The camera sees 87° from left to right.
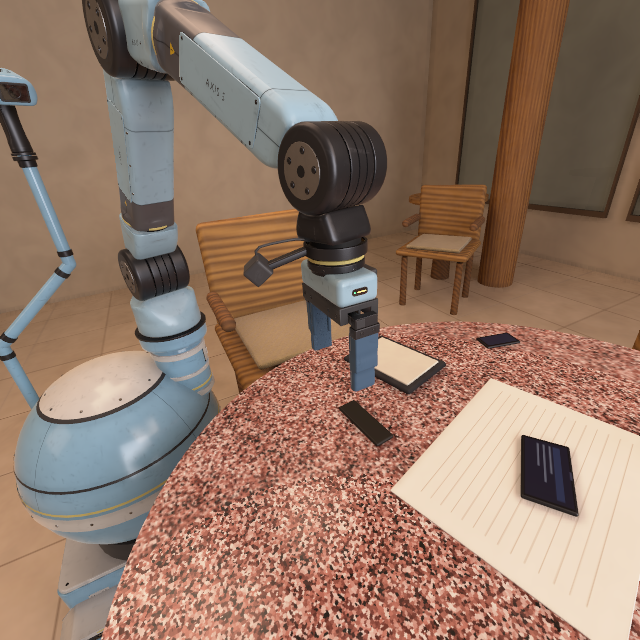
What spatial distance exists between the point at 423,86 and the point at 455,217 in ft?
9.183

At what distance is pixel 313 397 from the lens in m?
0.782

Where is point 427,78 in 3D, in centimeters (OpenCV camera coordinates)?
(140.4, -315.4, 442.0)

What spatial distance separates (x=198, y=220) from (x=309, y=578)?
12.915 ft

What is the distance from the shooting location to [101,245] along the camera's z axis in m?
3.515

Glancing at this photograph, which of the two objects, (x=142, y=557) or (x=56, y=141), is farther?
(x=56, y=141)

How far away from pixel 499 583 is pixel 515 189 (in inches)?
117.14

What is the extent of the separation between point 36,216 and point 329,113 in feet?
13.109

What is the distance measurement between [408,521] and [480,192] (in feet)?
8.766

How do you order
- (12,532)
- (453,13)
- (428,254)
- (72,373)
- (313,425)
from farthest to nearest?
(453,13)
(428,254)
(12,532)
(72,373)
(313,425)

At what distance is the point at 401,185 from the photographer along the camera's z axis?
4866mm

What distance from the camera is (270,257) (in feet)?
5.496

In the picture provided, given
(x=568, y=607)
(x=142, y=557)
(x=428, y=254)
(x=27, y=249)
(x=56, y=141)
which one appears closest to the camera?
(x=568, y=607)

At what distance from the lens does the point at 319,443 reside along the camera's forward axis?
0.659 meters

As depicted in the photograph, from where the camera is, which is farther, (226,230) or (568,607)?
(226,230)

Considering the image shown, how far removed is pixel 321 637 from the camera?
0.399m

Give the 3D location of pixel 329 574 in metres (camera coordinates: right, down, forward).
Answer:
(0.013, 0.343, 0.457)

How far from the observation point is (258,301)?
5.699 ft

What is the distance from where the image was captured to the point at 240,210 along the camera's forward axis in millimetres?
4002

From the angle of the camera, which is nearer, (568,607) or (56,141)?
(568,607)

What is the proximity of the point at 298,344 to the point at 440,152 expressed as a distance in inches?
168.37

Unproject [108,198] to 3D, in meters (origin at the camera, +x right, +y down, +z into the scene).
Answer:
(-2.119, -1.217, 3.389)

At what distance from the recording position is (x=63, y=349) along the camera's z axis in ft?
8.553
